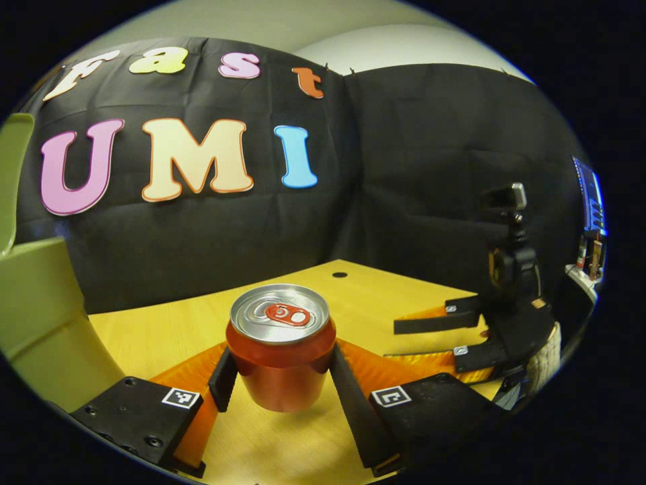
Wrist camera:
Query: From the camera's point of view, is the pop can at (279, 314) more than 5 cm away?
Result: yes
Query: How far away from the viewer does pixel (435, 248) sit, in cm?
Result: 85.1 cm
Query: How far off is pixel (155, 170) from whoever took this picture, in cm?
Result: 42.3 cm
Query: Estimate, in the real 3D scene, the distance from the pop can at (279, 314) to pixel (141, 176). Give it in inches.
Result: 23.3 in
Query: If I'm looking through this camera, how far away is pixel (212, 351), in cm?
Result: 10.1 cm
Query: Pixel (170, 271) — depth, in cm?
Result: 50.2 cm
